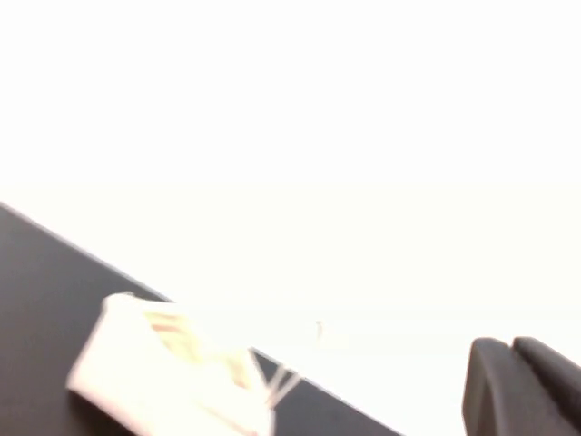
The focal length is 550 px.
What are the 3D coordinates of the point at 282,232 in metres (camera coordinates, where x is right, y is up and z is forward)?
(-0.007, -0.004, 0.645)

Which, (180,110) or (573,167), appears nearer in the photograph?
(573,167)

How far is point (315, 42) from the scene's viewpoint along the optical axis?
587 millimetres

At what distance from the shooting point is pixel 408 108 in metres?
0.56

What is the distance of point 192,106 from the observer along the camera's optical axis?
65.7 centimetres

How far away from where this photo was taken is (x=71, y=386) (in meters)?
0.49

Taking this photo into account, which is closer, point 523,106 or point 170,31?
point 523,106

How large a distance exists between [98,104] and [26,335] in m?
0.31

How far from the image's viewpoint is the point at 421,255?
590mm

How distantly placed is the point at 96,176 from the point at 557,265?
55.9cm

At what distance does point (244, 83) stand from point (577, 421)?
0.59 metres

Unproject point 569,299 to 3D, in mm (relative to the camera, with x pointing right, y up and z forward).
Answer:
(276, -68, 547)

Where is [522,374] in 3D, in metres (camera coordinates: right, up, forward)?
(0.040, -0.025, 0.095)

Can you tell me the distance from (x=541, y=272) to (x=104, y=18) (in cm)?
57.6

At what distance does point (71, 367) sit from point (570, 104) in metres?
0.53

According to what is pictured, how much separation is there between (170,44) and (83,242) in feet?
0.97

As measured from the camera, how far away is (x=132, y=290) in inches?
27.36

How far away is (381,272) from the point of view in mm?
609

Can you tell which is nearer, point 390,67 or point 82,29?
point 390,67

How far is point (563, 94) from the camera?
0.51m

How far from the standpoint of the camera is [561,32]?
1.646 feet
